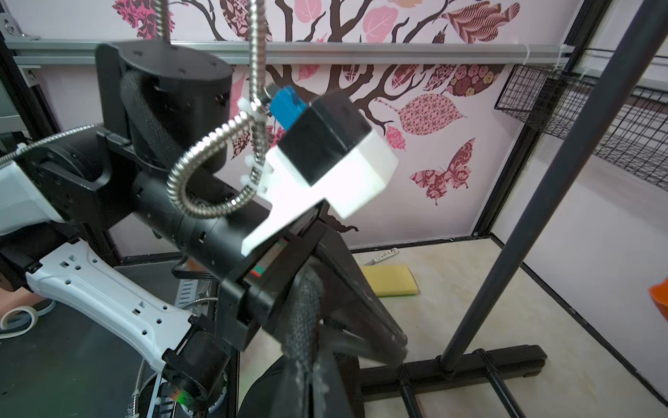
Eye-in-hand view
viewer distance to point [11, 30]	0.328 metres
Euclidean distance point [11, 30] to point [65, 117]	0.125 metres
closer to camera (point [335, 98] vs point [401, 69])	Point [335, 98]
